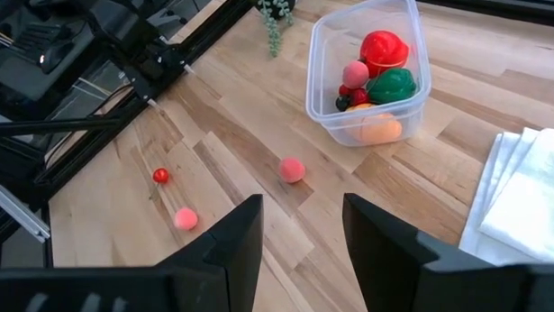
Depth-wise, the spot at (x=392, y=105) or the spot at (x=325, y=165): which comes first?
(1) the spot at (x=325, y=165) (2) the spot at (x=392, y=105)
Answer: (2) the spot at (x=392, y=105)
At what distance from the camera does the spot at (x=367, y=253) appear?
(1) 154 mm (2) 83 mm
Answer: (2) 83 mm
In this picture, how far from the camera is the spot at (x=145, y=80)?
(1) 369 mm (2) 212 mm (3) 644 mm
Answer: (3) 644 mm
